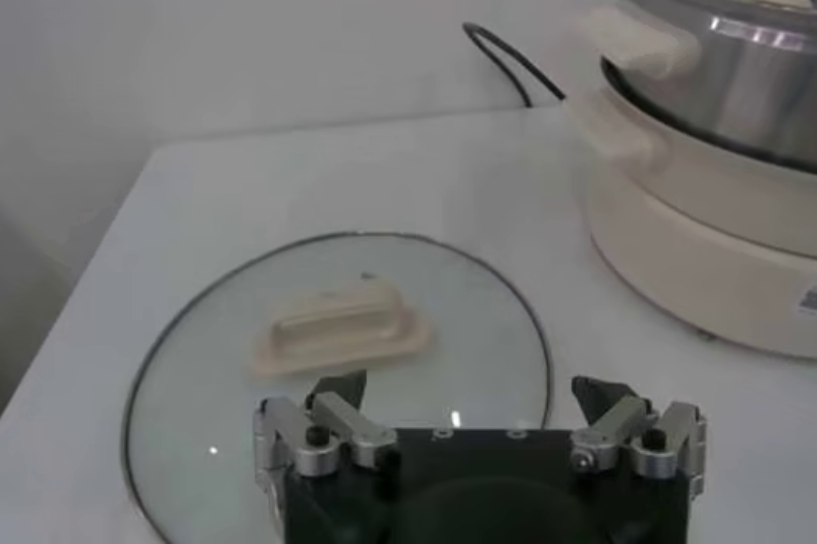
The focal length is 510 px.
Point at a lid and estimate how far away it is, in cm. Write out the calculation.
Pixel: (201, 387)
Endpoints: (123, 460), (516, 292)
Apparent span = sqrt((516 - 123)^2 + (460 - 292)^2) = 427 px
True span: about 29.2 cm
Depth = focal length * true span / apparent span = 510 * 29.2 / 427 = 34.9 cm
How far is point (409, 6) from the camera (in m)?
0.558
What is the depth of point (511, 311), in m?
0.398
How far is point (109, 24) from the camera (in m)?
0.517
